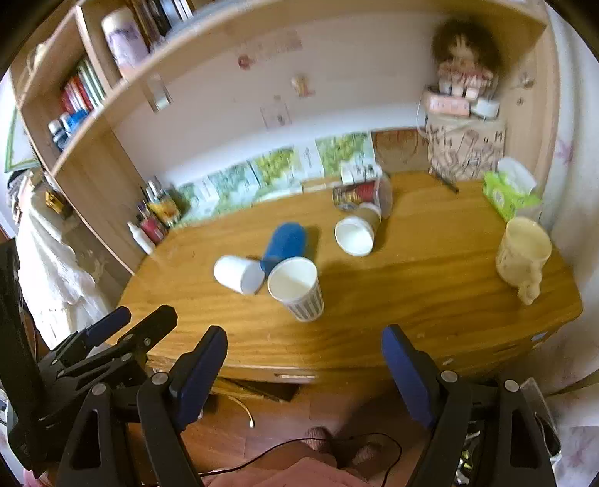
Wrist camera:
Which is closer: the brown-sided paper cup @ (358, 231), the wooden desk @ (417, 285)?
=> the wooden desk
Less than 1000 mm between the lens and point (329, 104)? Return a boolean.
=> true
how far away is the striped white paper cup @ (298, 287) from the camera in this shot
=> about 332 mm
distance from camera to the blue cup @ (283, 243)?
=> about 420 mm
Determine the distance from the blue cup @ (283, 243) to the brown-sided paper cup @ (358, 231).
=> about 131 mm
What's the camera's distance to point (132, 367)?
=> about 81 mm
how about the plain white cup @ (239, 274), is it farther than 200 mm from the camera
Return a boolean.
=> true
How far is the wooden desk @ (417, 285) located from the plain white cup @ (239, 274)?
=> about 300 mm
